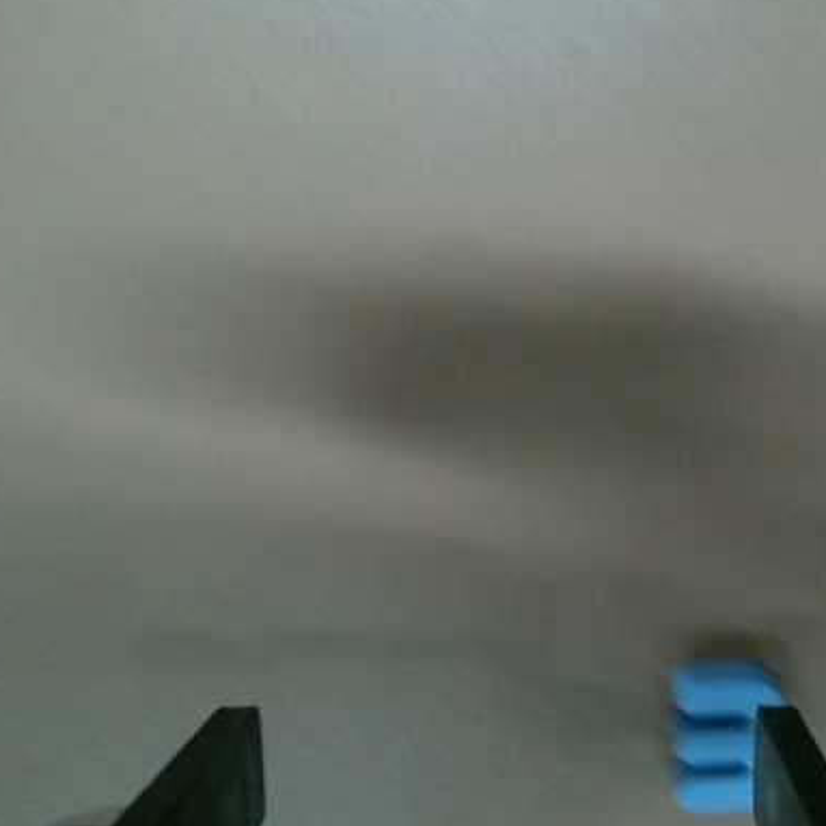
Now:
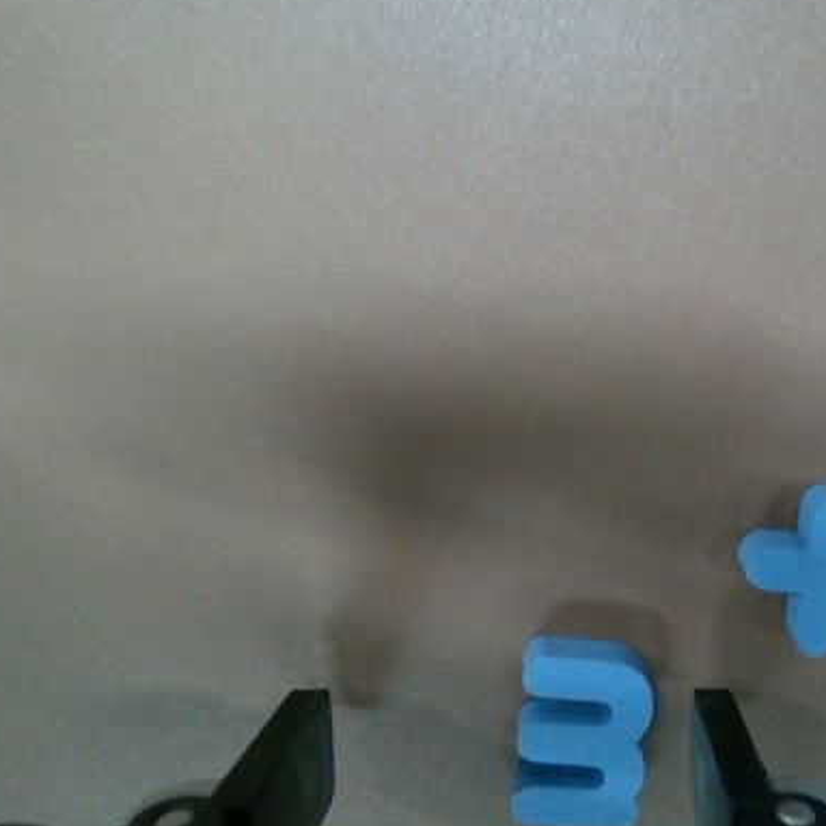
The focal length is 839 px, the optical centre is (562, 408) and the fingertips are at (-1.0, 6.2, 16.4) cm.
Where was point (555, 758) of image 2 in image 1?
[709, 758]
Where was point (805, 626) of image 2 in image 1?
out of view
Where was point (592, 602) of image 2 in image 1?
[720, 631]
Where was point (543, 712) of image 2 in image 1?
[696, 725]
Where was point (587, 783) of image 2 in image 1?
[738, 777]
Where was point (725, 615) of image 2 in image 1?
out of view
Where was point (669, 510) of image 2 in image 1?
[779, 554]
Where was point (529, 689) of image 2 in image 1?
[680, 706]
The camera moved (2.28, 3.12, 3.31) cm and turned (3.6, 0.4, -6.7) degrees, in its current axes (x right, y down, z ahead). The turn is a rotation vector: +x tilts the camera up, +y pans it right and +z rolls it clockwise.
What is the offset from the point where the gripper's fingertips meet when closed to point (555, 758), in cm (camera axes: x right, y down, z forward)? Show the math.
In image 1: (709, 758)
Lens distortion: small
With the camera's turn undone = (709, 758) rotated by (-3.6, -0.4, 6.7) degrees = (661, 836)
Disparity in x = 661 - 555 = 106 px
Pixels from centre = 661 - 562 = 99 px
Depth = (focal length · move right - pixels from centre · move ahead) / disparity = (839 · 2.28 - 99 · 3.31) / 106 = (1912.92 - 327.69) / 106 = 1585.23 / 106 = 15.0 cm
Right of the camera = (x - centre x) · depth / focal length = (555 - 562) · 15.0 / 839 = -0.1 cm
Down from the camera = (y - centre y) · depth / focal length = (758 - 408) · 15.0 / 839 = 6.3 cm
From the fingertips = (right, down, depth) - fingertips = (-0.1, 6.3, 15.0) - (-1.0, 6.2, 16.4) = (0.9, 0.1, -1.4) cm
Between the fingers? yes
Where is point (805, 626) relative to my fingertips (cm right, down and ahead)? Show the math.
In image 1: out of view, so can't triangulate
Estimated depth ≈ 14.6 cm
Right of the camera = (x - centre x) · depth / focal length = (805 - 562) · 14.6 / 839 = 4.2 cm
Down from the camera = (y - centre y) · depth / focal length = (626 - 408) · 14.6 / 839 = 3.8 cm
From the fingertips = (right, down, depth) - fingertips = (4.2, 3.8, 14.6) - (-1.0, 6.2, 16.4) = (5.2, -2.4, -1.8) cm
Between the fingers? no
